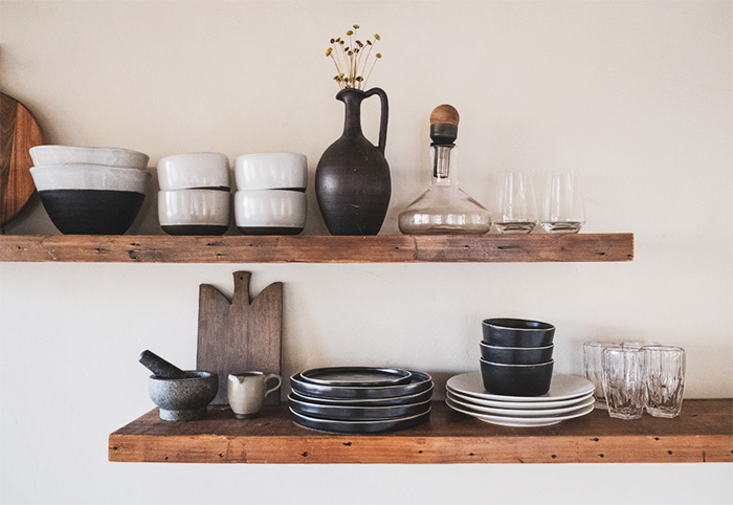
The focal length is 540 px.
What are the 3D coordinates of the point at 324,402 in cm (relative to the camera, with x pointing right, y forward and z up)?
(-8, 102, -29)

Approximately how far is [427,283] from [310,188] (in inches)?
13.7

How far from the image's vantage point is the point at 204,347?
122 centimetres

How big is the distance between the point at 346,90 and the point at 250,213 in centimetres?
32

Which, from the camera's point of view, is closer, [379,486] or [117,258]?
[117,258]

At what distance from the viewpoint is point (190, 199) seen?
3.57 feet

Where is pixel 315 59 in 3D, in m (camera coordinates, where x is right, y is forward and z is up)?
(-0.12, 1.25, 0.45)

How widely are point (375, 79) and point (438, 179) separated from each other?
29 cm

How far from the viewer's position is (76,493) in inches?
49.6

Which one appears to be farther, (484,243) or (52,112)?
(52,112)

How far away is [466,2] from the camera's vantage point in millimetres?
1246

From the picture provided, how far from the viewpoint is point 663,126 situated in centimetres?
123

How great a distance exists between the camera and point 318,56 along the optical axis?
1.25 m

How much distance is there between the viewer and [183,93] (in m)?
1.26

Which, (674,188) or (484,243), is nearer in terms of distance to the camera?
(484,243)

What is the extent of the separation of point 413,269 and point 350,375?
0.92 feet

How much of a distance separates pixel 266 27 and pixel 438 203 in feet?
1.92

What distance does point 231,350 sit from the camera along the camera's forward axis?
1.21m

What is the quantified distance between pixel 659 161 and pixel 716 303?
0.35 meters

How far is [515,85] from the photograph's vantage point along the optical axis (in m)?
1.24

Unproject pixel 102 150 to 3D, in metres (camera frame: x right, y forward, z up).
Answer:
(-0.53, 1.09, 0.21)
